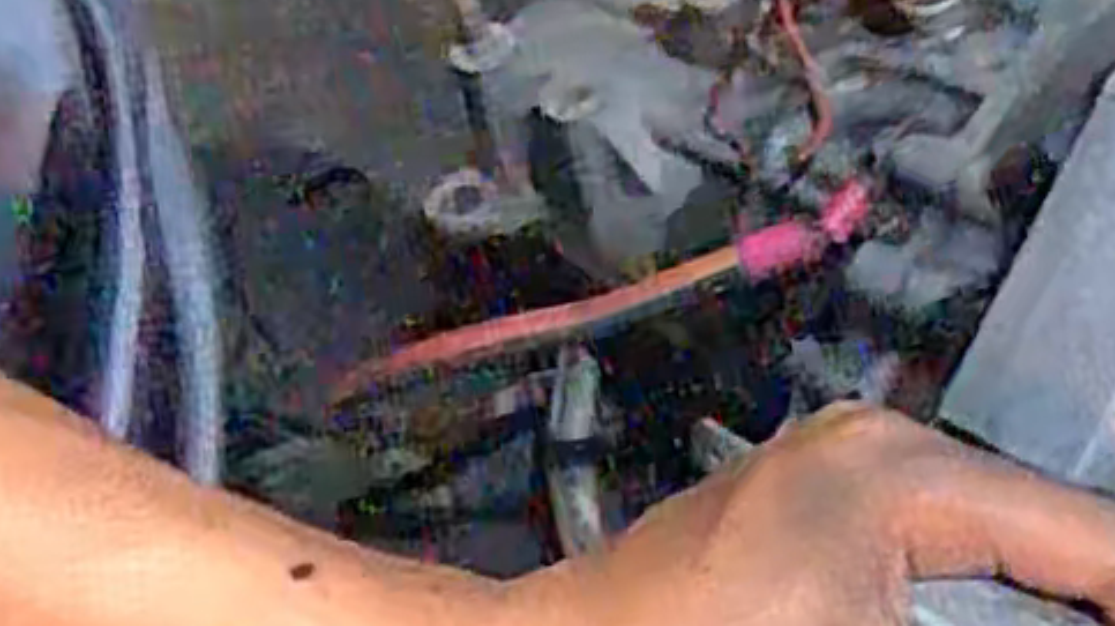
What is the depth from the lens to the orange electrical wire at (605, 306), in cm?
42.5
